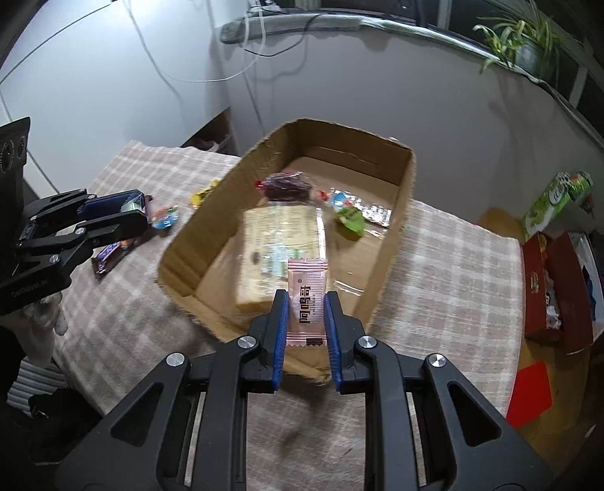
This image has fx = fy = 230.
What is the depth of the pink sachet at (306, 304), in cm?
13.1
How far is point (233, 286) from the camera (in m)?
0.217
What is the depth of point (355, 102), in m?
0.537
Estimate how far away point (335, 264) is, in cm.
22.8
